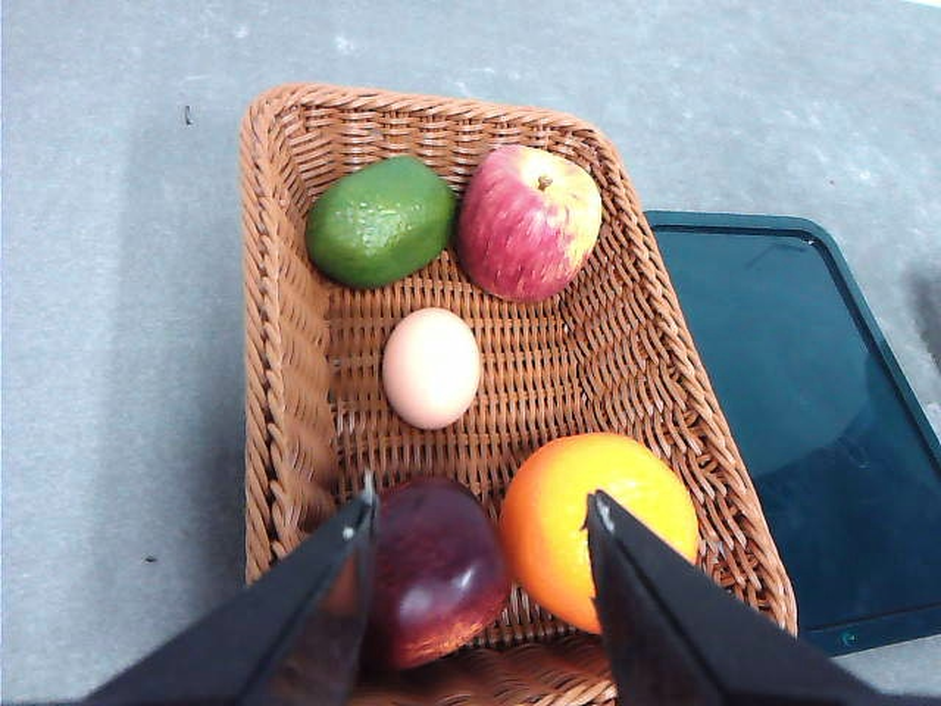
Would pushing the apple toward the green fruit at (x=380, y=221) send it rightward in this image?
(A) yes
(B) no
=> B
To crop the apple out of the photo while keeping the dark red fruit at (x=434, y=565), which edge should you trim from: bottom or top?
(A) bottom
(B) top
=> B
